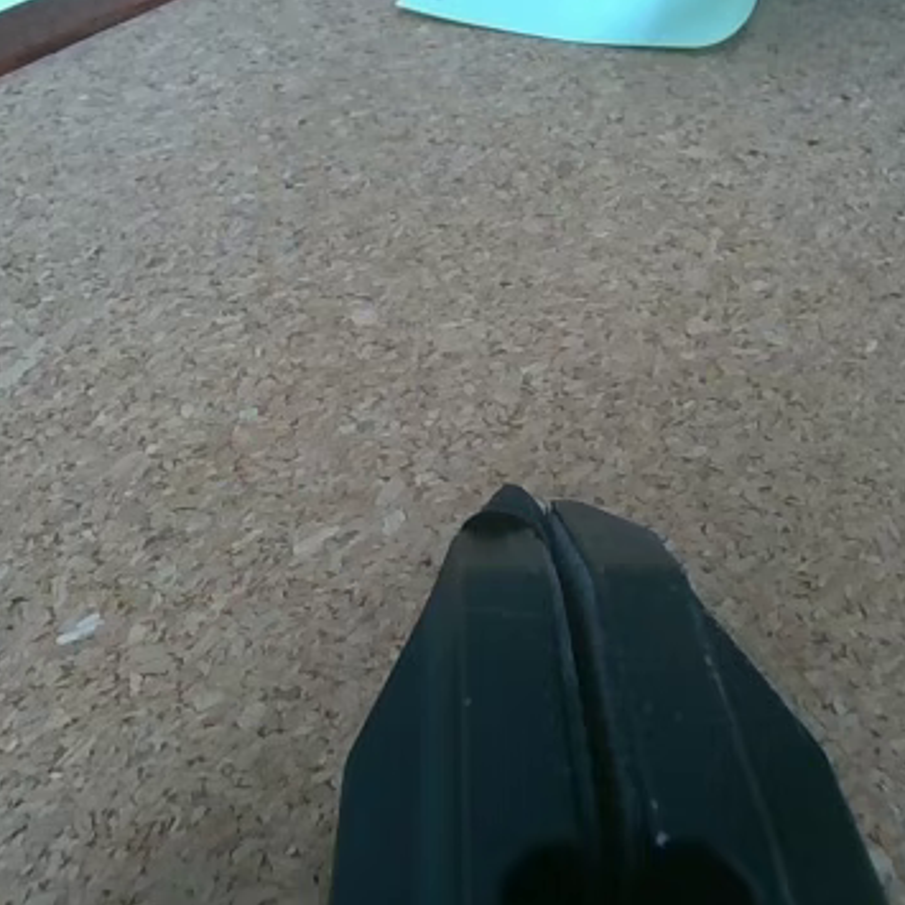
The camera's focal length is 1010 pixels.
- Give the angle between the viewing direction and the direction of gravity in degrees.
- 40 degrees.
